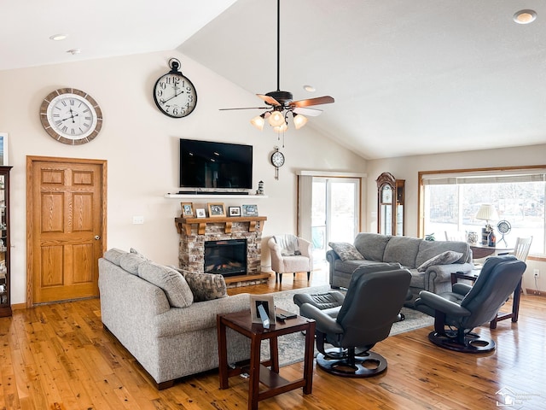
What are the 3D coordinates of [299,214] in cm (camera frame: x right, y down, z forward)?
(49, 19, 811)

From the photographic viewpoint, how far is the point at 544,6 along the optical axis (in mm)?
3697

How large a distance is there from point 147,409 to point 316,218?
600cm

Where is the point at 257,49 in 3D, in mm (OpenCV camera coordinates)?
(-221, -2179, 5980)

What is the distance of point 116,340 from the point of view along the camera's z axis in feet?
14.2

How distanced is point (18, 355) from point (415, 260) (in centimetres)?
498

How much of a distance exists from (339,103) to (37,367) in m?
5.46

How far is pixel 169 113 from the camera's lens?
21.9 ft

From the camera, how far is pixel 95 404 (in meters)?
3.01

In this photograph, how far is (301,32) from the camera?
523 centimetres

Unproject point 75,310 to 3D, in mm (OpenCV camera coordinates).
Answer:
(-2533, 1351, 5480)

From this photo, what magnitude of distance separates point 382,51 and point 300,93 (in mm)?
1954

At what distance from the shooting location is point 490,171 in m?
6.99

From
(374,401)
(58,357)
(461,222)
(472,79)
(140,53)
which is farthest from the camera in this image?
(461,222)

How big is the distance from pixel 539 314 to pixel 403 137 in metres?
3.46

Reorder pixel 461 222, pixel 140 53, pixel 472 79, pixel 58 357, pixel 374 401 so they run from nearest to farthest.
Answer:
pixel 374 401 < pixel 58 357 < pixel 472 79 < pixel 140 53 < pixel 461 222

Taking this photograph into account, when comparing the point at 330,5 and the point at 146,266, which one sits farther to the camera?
the point at 330,5

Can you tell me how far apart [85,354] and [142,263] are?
41.0 inches

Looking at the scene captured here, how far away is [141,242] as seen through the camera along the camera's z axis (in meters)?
6.49

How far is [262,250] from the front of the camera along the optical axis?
7.69 meters

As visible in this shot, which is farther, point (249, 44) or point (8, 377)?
point (249, 44)

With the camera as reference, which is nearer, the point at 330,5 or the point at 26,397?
the point at 26,397

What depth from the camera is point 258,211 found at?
7.60m
